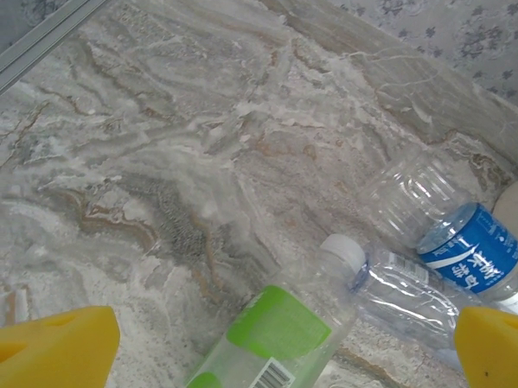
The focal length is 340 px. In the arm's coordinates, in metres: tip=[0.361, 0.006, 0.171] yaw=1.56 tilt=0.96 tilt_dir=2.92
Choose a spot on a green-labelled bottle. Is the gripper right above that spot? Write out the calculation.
Green-labelled bottle: pixel (290, 332)
Spot straight below the gripper: (229, 349)
Offset right in the image: about 0.032 m
Offset up in the image: about 0.008 m
Image right, in the arm's axes = (cos(yaw), sin(yaw)) = (cos(1.56), sin(1.56)) = (0.011, 1.000)
Image up, in the arm's axes = (-sin(yaw), cos(yaw)) = (-1.000, 0.011)
Move = offset right * image right + offset up * image up = 0.032 * (0.011, 1.000) + 0.008 * (-1.000, 0.011) = (-0.008, 0.032) m
New position = tip + move = (0.361, 0.006) + (-0.008, 0.032) = (0.353, 0.038) m
Length of the move = sqrt((-0.008)^2 + 0.032^2) = 0.033 m
Lined up (within 0.02 m)? 0.033 >= 0.02, so no
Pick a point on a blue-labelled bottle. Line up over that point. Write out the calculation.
Blue-labelled bottle: pixel (467, 250)
Spot straight below the gripper: (229, 349)
Offset right in the image: about 0.170 m
Offset up in the image: about 0.070 m
Image right, in the arm's axes = (cos(yaw), sin(yaw)) = (cos(1.56), sin(1.56)) = (0.011, 1.000)
Image up, in the arm's axes = (-sin(yaw), cos(yaw)) = (-1.000, 0.011)
Move = offset right * image right + offset up * image up = 0.170 * (0.011, 1.000) + 0.070 * (-1.000, 0.011) = (-0.068, 0.171) m
New position = tip + move = (0.361, 0.006) + (-0.068, 0.171) = (0.293, 0.177) m
Length of the move = sqrt((-0.068)^2 + 0.171^2) = 0.184 m
Lined up already (within 0.02 m)? 0.184 >= 0.02, so no
